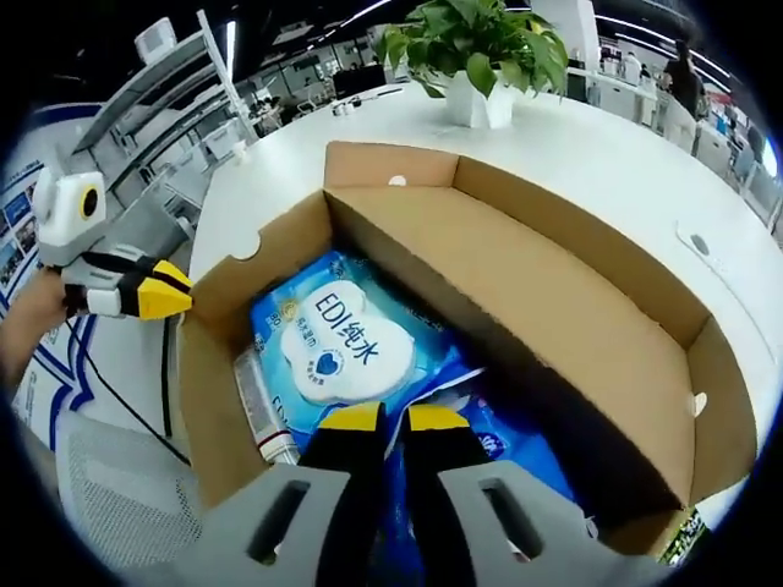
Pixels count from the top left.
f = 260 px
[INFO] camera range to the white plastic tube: 13.3 centimetres
